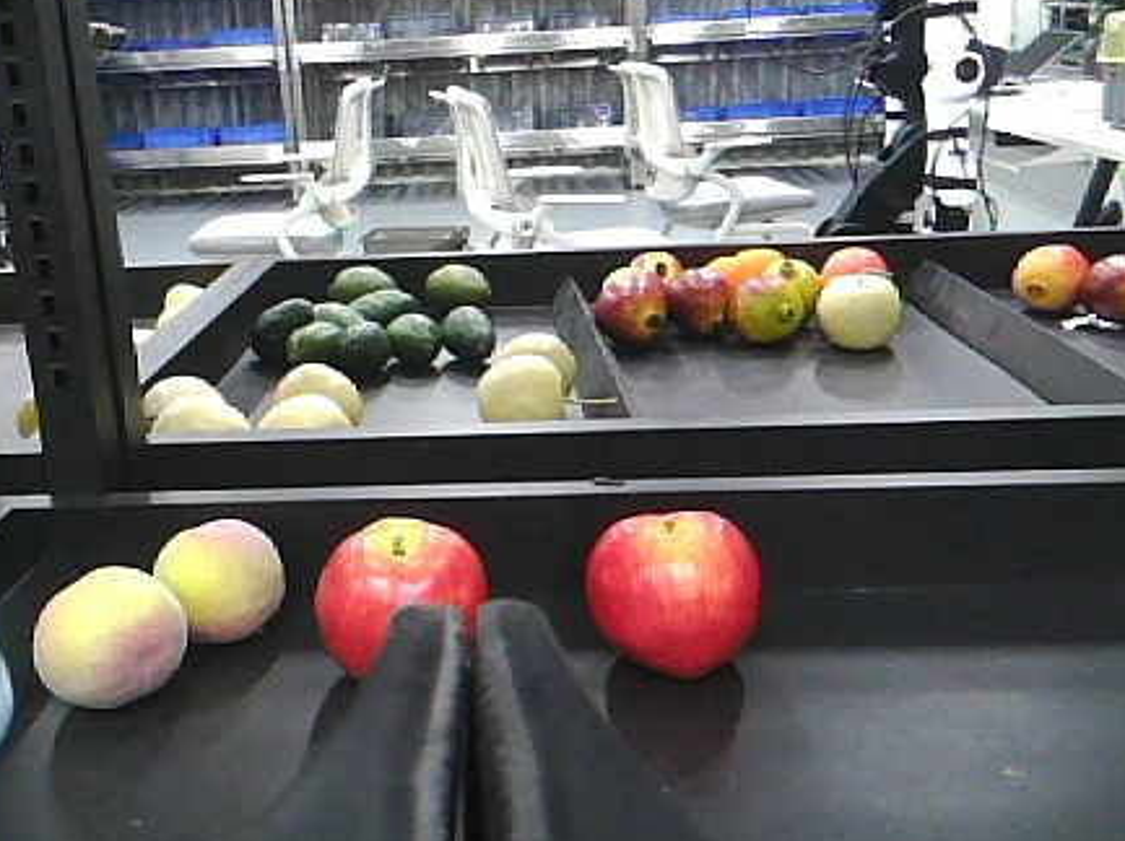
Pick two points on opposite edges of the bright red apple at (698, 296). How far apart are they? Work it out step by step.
True size ≈ 7.6 cm
Edges: (698, 268), (698, 336)
Apparent size = 336 - 268 = 68 px
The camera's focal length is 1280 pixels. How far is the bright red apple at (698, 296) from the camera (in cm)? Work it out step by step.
Depth = focal length × true size / apparent size = 1280 × 7.6 / 68 = 143.1 cm
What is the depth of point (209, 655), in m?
0.788
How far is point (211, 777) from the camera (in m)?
0.661
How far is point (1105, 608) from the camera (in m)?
0.779
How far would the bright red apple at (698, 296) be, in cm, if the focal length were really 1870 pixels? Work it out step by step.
Depth = focal length × true size / apparent size = 1870 × 7.6 / 68 = 209.0 cm
